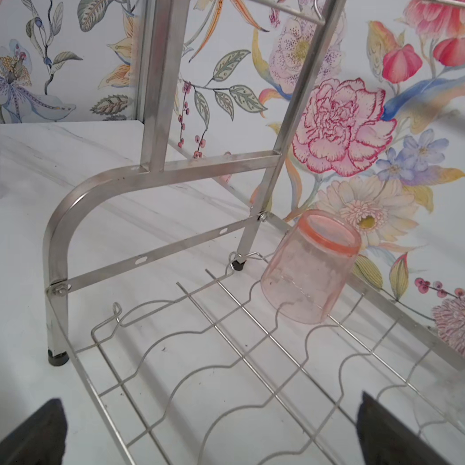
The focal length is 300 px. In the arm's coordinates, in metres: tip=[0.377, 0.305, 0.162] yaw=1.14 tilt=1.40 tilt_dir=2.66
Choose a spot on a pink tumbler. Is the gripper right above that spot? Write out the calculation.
Pink tumbler: pixel (309, 266)
Where the gripper would land: below the picture
Offset right in the picture ≈ 0.100 m
Offset up in the picture ≈ 0.142 m
Picture right, in the arm's axes = (cos(yaw), sin(yaw)) = (cos(1.14), sin(1.14)) = (0.418, 0.909)
Picture up, in the arm's axes = (-sin(yaw), cos(yaw)) = (-0.909, 0.418)
Move = offset right × picture right + offset up × picture up = 0.100 × (0.418, 0.909) + 0.142 × (-0.909, 0.418) = (-0.087, 0.150) m
Goal = tip + move = (0.377, 0.305) + (-0.087, 0.150) = (0.290, 0.455) m
Distance to move = √((-0.087)² + 0.150²) = 0.173 m
Lined up (within 0.02 m)? 0.173 ≥ 0.02, so no
